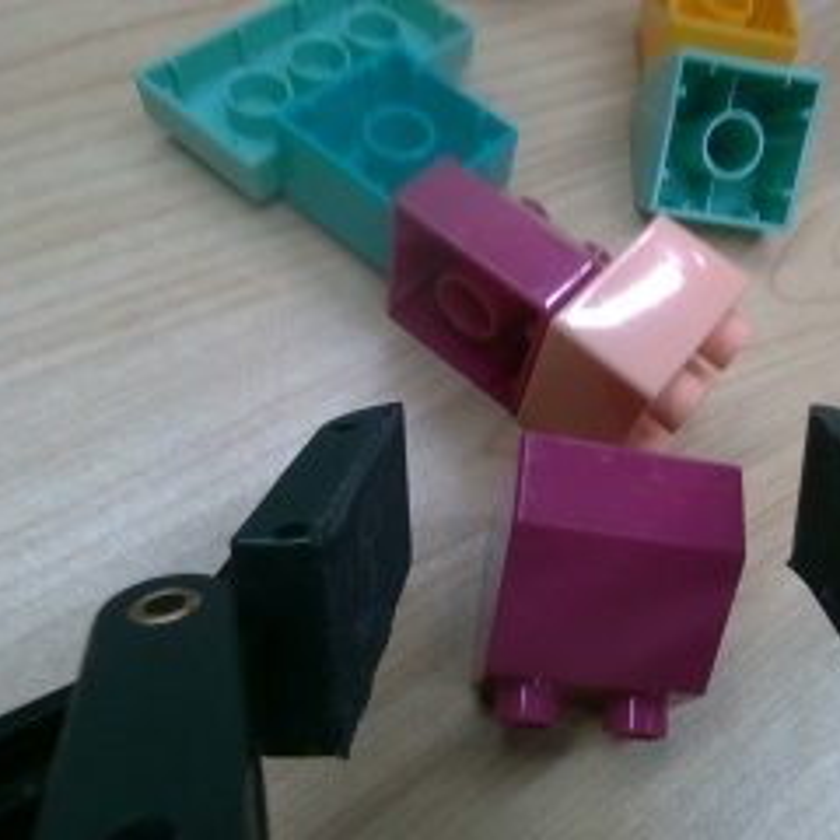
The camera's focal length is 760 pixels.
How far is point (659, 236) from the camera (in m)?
0.125
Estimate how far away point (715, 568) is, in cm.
10.1
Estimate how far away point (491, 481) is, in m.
0.133
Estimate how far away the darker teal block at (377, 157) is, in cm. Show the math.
Real size ≈ 3.8 cm
Endpoints: (303, 211), (465, 95)
Apparent size = √((465 - 303)² + (211 - 95)²) = 199 px
Depth = focal length × real size / apparent size = 760 × 3.8 / 199 = 14.5 cm
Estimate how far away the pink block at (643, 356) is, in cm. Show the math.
Real size ≈ 2.5 cm
Endpoints: (573, 300), (698, 400)
Apparent size = √((698 - 573)² + (400 - 300)²) = 160 px
Depth = focal length × real size / apparent size = 760 × 2.5 / 160 = 11.9 cm
